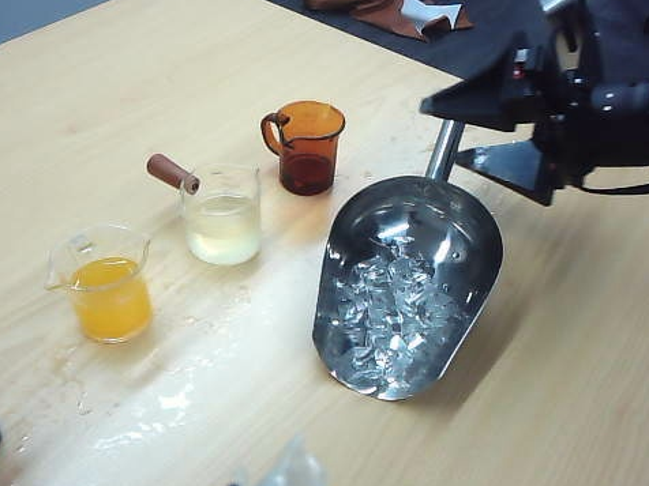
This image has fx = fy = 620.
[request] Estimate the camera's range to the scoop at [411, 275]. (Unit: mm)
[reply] Approx. 446mm.
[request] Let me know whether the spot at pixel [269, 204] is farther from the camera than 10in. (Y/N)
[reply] Y.
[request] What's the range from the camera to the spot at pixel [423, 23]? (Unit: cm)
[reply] Approx. 225.0cm.
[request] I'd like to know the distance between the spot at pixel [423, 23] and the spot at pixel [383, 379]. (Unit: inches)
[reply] Approx. 81.2in.
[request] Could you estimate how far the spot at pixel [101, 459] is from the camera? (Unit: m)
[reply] Approx. 0.361m.
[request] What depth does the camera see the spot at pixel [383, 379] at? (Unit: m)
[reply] Approx. 0.407m.
